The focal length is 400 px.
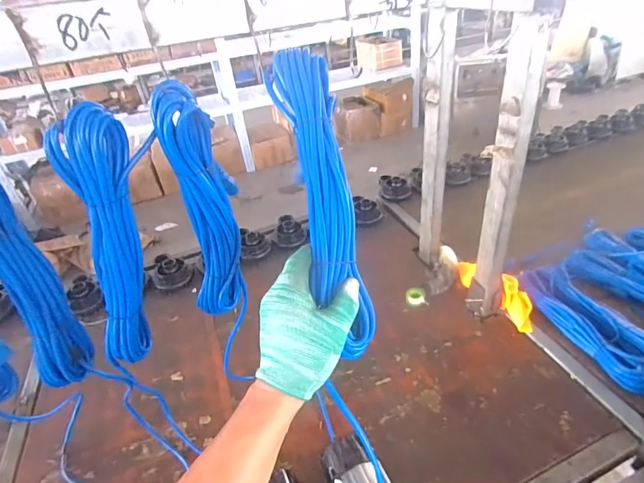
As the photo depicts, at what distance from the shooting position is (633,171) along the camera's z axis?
1.474m

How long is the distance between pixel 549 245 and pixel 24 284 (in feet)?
4.216

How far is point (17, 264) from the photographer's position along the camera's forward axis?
1.647 feet

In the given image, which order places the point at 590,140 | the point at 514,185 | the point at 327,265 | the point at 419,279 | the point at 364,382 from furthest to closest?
the point at 590,140
the point at 419,279
the point at 364,382
the point at 514,185
the point at 327,265

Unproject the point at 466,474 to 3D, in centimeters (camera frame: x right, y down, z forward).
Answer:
(26.0, 41.7, 69.8)

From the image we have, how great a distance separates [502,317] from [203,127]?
839mm

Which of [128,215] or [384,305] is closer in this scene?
[128,215]

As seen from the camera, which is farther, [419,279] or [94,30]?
[419,279]

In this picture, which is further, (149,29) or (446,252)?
(446,252)

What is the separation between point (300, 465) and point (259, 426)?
1.692 feet

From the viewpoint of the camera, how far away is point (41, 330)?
1.801 ft

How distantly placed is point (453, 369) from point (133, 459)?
692 mm

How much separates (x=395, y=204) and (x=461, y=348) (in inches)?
26.70

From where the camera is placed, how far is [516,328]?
93.8 cm

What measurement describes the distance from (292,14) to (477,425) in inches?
30.71

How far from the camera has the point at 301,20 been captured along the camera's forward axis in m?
0.501

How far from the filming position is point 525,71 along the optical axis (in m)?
0.660

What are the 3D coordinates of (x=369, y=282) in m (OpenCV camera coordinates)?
(0.139, 0.118, 1.132)

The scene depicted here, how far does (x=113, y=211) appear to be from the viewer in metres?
0.496

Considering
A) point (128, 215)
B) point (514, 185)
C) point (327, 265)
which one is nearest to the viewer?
point (327, 265)

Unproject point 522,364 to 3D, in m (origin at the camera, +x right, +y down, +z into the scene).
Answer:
(0.444, 0.273, 0.856)

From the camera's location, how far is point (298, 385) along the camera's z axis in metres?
0.370

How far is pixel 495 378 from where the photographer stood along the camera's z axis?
84.4 cm
